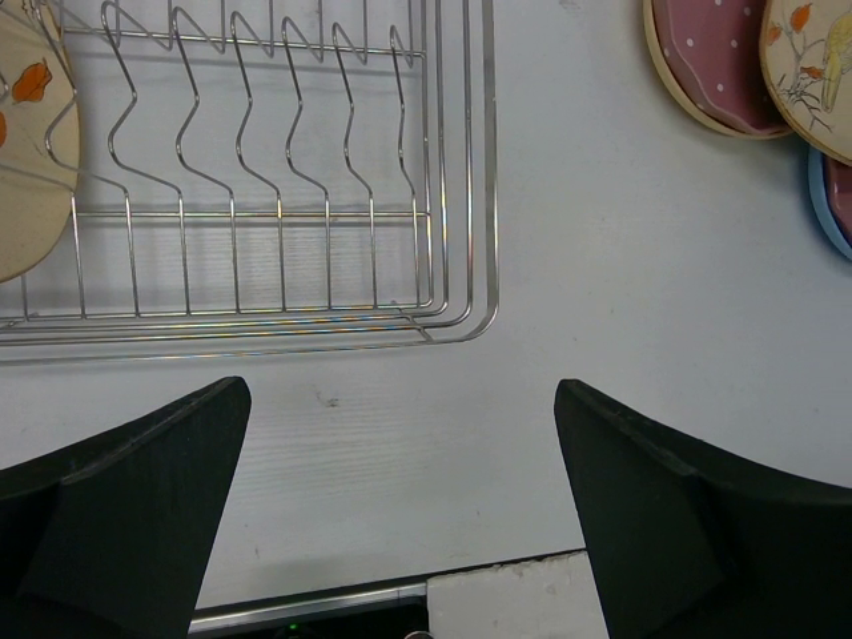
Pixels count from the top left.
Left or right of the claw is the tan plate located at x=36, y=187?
left
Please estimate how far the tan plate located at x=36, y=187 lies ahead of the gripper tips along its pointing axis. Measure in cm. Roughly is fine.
~16cm
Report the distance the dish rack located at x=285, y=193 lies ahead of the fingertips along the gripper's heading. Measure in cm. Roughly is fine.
~22cm
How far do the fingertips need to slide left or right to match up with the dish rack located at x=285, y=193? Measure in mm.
left 89mm
